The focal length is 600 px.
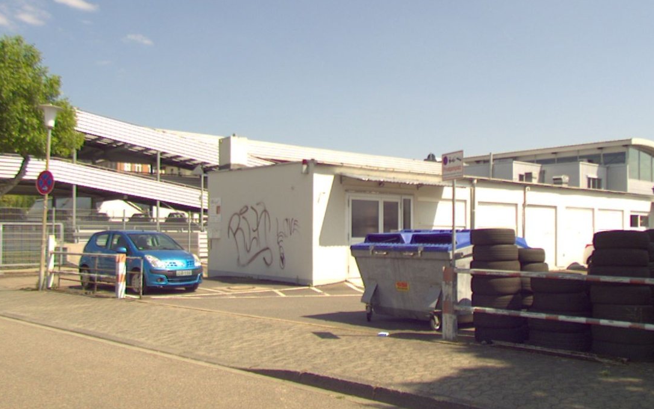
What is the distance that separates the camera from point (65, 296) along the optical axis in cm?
1378

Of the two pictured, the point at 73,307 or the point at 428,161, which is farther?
the point at 428,161

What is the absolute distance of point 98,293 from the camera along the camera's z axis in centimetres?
1392

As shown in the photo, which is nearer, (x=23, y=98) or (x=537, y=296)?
(x=537, y=296)

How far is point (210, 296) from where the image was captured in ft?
45.4

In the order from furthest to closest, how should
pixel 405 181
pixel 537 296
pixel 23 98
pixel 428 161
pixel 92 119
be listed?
pixel 428 161
pixel 92 119
pixel 23 98
pixel 405 181
pixel 537 296

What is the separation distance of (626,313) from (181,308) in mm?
7769

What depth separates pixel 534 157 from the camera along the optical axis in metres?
65.7

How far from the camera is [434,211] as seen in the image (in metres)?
18.9

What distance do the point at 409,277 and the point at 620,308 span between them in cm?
315

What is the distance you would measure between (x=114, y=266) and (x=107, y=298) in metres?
0.70

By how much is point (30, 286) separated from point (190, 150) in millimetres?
23133

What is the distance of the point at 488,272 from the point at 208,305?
633 cm

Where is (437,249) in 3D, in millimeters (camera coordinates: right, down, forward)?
(1533, 616, 8261)

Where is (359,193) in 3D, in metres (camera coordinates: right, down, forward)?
(0.94, -0.28, 16.83)

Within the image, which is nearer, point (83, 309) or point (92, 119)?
point (83, 309)

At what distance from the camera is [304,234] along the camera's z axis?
16.0m

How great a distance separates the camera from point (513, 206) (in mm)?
21480

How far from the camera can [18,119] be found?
26.4 metres

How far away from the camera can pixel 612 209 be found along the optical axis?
85.0ft

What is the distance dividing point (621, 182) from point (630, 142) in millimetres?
3926

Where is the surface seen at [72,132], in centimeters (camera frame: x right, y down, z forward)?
(-1187, -328, 2843)

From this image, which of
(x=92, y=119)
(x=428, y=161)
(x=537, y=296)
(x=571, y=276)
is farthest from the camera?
(x=428, y=161)
